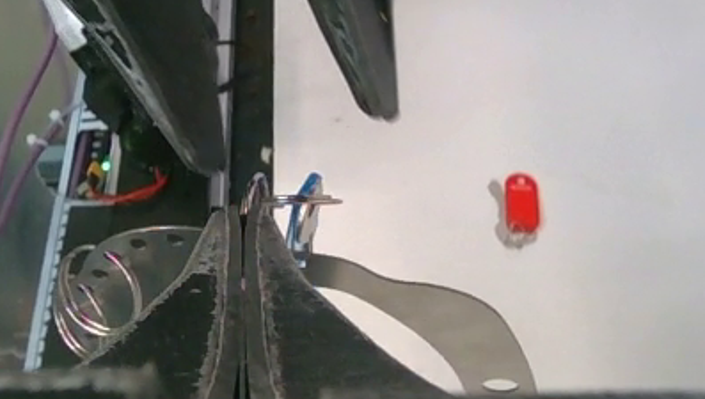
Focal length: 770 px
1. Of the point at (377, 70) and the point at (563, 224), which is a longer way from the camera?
the point at (563, 224)
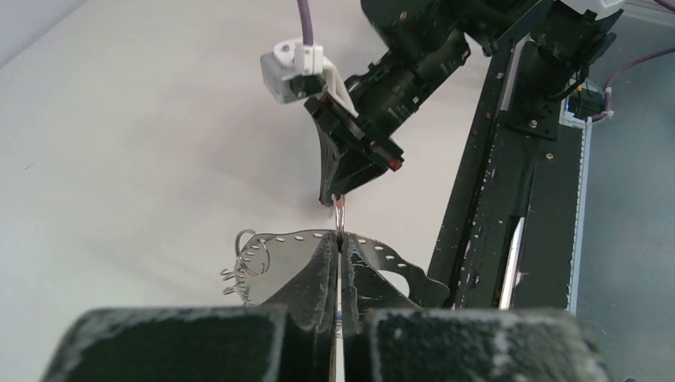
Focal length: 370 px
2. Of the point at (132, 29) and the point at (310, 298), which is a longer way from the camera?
the point at (132, 29)
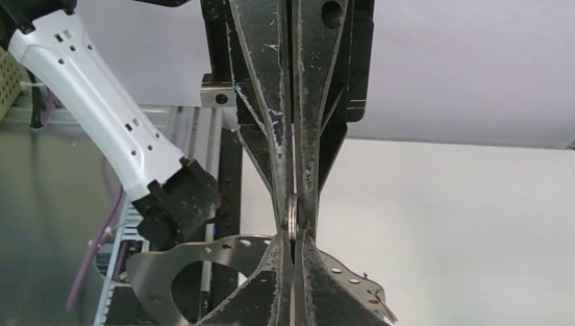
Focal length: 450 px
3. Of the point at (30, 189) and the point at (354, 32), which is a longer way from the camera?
the point at (30, 189)
